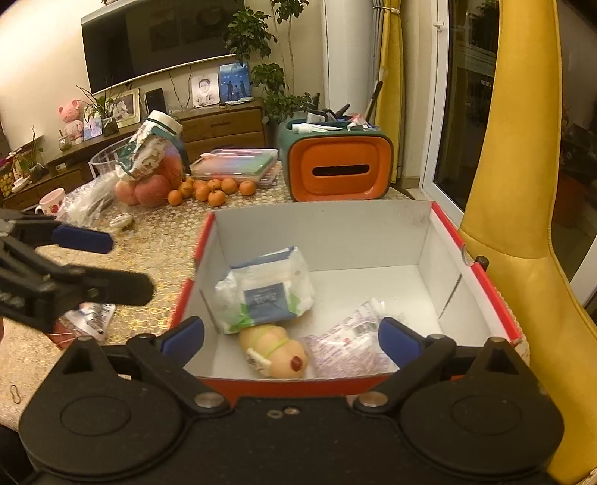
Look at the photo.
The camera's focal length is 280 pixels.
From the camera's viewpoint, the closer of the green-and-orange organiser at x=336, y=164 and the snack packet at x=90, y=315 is the snack packet.
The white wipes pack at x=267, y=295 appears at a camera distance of 285 mm.
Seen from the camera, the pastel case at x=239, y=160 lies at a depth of 604 mm.
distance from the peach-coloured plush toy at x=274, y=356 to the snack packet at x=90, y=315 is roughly 271 mm
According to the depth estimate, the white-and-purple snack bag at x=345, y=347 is 233 mm from the camera.
